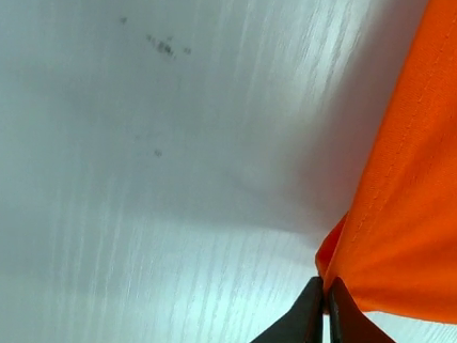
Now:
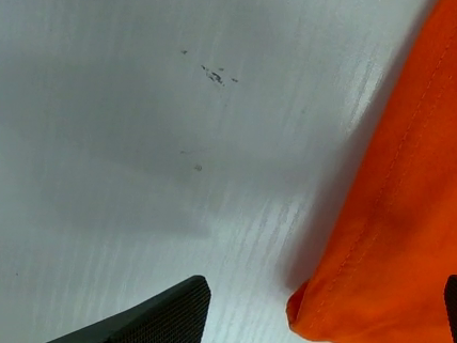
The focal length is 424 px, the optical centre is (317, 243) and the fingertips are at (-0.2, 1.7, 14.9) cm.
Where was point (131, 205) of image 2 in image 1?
[88, 200]
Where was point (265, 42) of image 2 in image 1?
[218, 1]
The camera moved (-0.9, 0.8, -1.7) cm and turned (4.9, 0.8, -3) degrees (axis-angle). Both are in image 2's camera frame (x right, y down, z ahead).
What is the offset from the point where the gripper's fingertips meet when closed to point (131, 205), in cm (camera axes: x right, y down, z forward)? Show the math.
Same point in image 1: (88, 200)
Lens distortion: small
With the camera's turn undone = (88, 200) rotated by (-4.9, -0.8, 3) degrees = (83, 224)
Parallax in x = 83 - 131 = -48 px
Pixels from centre = 83 - 317 = -234 px
Depth = (focal length * move right - pixels from centre * move ahead) / parallax = (424 * (-0.9) - (-234) * (-1.7)) / (-48) = (-381.6 - 397.8) / (-48) = -779.4 / (-48) = 16.2 cm
Right of the camera = (x - centre x) * depth / focal length = (131 - 317) * 16.2 / 424 = -7.1 cm
Down from the camera = (y - centre y) * depth / focal length = (205 - 243) * 16.2 / 424 = -1.5 cm
Offset = (right, down, depth) - fingertips = (-7.1, -1.5, 16.2) - (-0.2, 1.7, 14.9) = (-6.9, -3.2, 1.3) cm
Between the fingers? no
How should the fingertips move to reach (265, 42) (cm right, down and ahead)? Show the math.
Same point in image 1: (218, 1)
Lens distortion: small
With the camera's turn undone = (218, 1) rotated by (-4.9, -0.8, 3) degrees = (228, 42)
Parallax in x = 228 - 265 = -37 px
Pixels from centre = 228 - 317 = -89 px
Depth = (focal length * move right - pixels from centre * move ahead) / parallax = (424 * (-0.9) - (-89) * (-1.7)) / (-37) = (-381.6 - 151.3) / (-37) = -532.9 / (-37) = 14.4 cm
Right of the camera = (x - centre x) * depth / focal length = (265 - 317) * 14.4 / 424 = -1.8 cm
Down from the camera = (y - centre y) * depth / focal length = (42 - 243) * 14.4 / 424 = -6.8 cm
Offset = (right, down, depth) - fingertips = (-1.8, -6.8, 14.4) - (-0.2, 1.7, 14.9) = (-1.6, -8.5, -0.5) cm
Between the fingers? no
